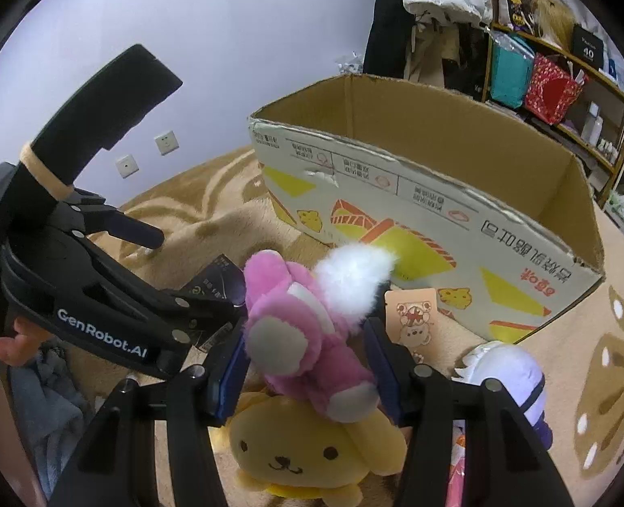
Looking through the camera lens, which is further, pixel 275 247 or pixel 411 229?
pixel 275 247

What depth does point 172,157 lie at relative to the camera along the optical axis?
3.013 ft

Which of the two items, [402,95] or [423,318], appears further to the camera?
[402,95]

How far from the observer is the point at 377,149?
111 millimetres

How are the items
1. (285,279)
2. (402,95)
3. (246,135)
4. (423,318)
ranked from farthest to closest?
(246,135) > (402,95) > (423,318) > (285,279)

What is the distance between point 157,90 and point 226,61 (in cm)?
102.8

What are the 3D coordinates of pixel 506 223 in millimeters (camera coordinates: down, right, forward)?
(-13, 85, 85)

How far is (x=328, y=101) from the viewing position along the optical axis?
219 mm

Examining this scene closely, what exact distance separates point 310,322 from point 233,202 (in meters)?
0.235

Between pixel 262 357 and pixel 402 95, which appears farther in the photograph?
pixel 402 95

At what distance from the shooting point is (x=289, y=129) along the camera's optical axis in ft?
0.452

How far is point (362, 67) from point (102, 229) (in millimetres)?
1181

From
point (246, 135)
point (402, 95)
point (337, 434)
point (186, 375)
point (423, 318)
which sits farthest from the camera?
point (246, 135)

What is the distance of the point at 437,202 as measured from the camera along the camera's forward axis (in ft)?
0.351

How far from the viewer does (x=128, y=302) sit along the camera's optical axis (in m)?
0.073

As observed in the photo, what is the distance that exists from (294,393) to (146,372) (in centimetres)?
6.1

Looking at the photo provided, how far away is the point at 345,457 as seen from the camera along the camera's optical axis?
82 mm

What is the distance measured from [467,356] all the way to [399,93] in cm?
23.5

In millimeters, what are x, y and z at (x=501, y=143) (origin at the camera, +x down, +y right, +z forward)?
(-100, 170, 161)

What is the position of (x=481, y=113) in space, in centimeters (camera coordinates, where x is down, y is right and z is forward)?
(-12.4, 15.0, 15.6)

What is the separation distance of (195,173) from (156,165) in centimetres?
79.7

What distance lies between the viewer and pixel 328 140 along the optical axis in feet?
0.412

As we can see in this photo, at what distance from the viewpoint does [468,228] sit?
0.103 metres
